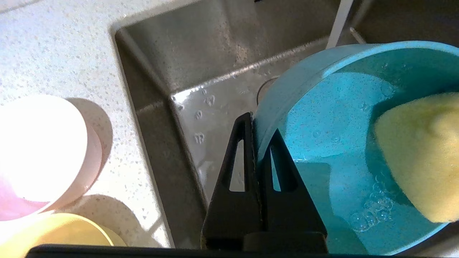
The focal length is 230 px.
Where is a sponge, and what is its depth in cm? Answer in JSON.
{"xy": [416, 128], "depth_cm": 12.7}
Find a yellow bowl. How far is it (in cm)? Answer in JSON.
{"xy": [64, 228], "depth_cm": 21.5}
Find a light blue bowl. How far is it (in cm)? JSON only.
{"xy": [359, 79], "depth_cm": 14.4}
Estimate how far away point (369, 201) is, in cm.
15.6
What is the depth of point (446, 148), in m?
0.12
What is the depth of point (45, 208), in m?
0.21
